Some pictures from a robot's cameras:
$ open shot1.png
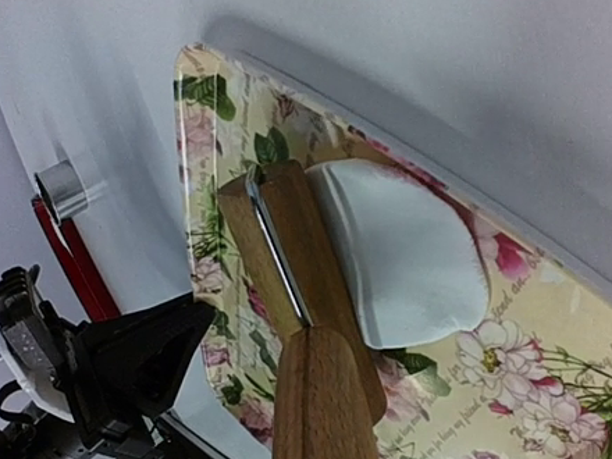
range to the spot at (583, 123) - 4 in
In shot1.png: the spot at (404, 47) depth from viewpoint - 5 in
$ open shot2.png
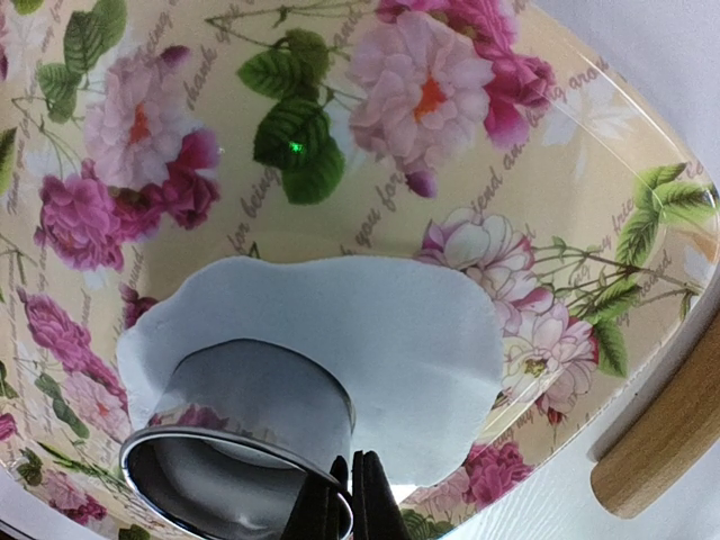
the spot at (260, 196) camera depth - 3 in
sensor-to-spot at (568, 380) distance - 4 in
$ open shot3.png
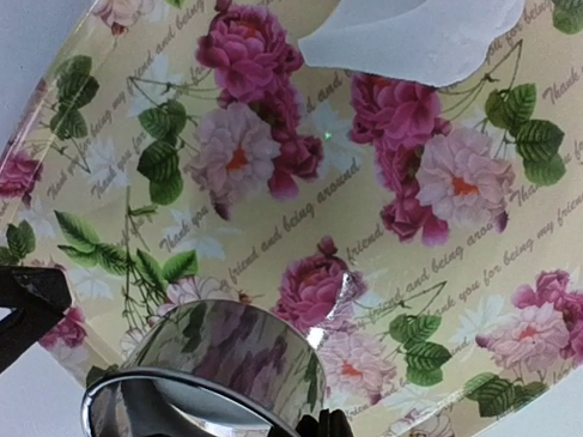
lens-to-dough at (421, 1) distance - 4 in
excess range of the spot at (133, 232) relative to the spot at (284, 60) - 1 in
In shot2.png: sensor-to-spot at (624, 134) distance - 3 in
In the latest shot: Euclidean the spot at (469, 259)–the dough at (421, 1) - 3 in
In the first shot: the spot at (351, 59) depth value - 5 in
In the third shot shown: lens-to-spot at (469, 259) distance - 5 in
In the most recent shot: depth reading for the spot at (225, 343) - 4 in
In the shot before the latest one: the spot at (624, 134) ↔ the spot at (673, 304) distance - 2 in
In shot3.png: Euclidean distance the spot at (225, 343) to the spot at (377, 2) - 4 in
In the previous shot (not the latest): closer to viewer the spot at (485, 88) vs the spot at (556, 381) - The spot at (485, 88)
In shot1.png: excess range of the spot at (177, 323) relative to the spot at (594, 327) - 7 in
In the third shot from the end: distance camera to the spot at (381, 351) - 7 in
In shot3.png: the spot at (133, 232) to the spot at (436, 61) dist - 5 in
